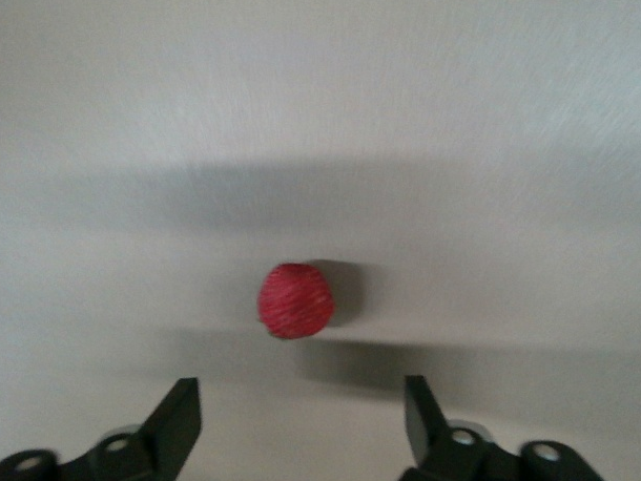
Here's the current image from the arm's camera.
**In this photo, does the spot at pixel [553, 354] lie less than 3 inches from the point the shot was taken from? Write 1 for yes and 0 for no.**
0

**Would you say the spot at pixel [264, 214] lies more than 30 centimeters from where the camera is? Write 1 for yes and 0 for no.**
0

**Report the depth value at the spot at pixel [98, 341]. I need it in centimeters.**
Roughly 22.3 centimeters from the viewpoint.

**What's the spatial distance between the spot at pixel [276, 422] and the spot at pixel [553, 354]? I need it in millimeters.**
roughly 131 millimeters

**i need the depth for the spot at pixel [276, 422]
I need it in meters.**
0.203 meters from the camera.

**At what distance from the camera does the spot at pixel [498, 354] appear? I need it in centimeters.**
About 16.5 centimeters.

